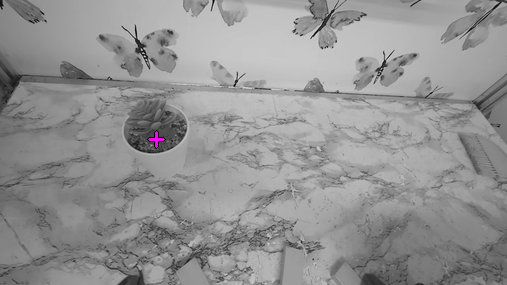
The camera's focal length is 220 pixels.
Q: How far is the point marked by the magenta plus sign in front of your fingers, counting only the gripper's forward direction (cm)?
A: 23.2
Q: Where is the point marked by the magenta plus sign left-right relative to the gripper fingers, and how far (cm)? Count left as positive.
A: 12.9
